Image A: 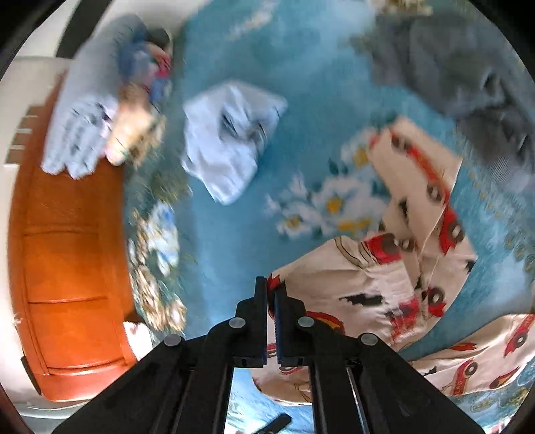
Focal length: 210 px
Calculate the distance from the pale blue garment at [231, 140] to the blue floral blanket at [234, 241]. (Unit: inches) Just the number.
6.5
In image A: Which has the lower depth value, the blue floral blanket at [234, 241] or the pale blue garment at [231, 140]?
pale blue garment
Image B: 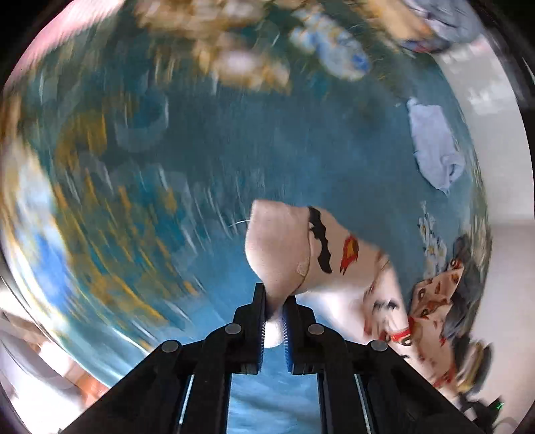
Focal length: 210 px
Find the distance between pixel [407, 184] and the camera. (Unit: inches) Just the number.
12.0
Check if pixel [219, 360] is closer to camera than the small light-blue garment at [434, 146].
Yep.
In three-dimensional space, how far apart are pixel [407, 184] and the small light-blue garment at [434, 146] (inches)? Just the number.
6.6
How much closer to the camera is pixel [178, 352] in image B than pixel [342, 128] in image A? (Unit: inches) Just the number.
6.9
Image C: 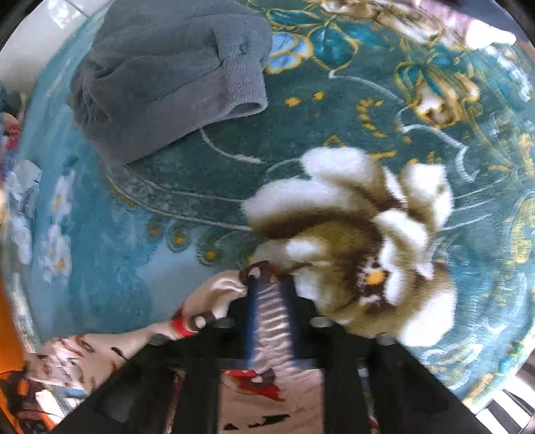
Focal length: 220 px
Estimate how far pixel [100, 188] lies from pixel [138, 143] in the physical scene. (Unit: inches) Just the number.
3.6
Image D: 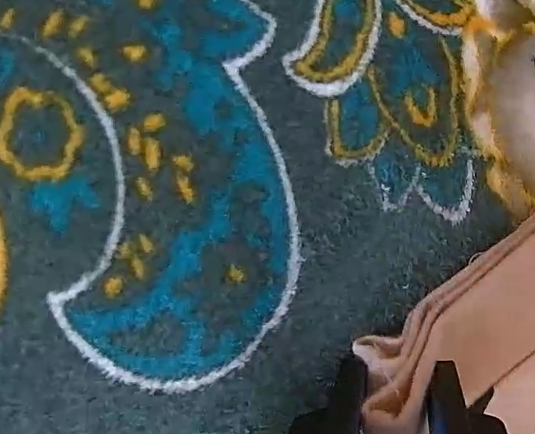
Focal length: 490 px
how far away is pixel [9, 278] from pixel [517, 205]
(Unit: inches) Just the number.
5.7
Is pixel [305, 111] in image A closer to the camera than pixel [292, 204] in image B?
Nope.
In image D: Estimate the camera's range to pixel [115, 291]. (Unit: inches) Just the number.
3.5
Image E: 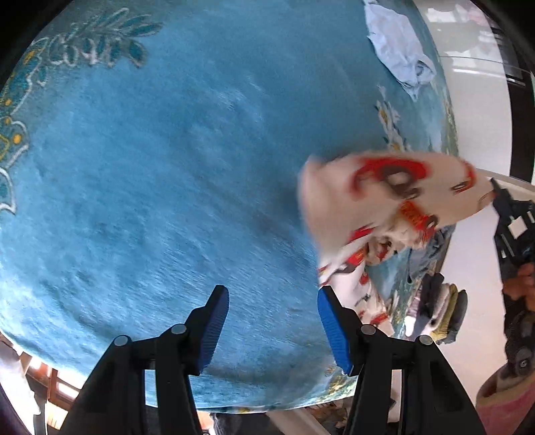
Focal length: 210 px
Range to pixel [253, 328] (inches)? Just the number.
8.5
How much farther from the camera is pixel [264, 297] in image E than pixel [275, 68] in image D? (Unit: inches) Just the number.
4.5
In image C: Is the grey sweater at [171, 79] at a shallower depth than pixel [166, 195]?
Yep.
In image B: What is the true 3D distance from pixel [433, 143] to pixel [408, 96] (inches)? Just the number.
5.5
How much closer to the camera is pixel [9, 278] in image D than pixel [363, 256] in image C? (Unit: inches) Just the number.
1.6
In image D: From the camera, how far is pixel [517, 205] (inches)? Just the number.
5.7
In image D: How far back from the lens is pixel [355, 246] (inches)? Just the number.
4.5
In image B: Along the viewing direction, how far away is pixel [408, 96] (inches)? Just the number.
13.4
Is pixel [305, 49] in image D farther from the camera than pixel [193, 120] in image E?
Nope.
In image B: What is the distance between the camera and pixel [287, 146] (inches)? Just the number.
8.2
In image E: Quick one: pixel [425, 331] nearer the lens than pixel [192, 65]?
Nope.
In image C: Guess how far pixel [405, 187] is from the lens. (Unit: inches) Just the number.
4.6
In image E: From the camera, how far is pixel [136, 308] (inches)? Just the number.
5.5
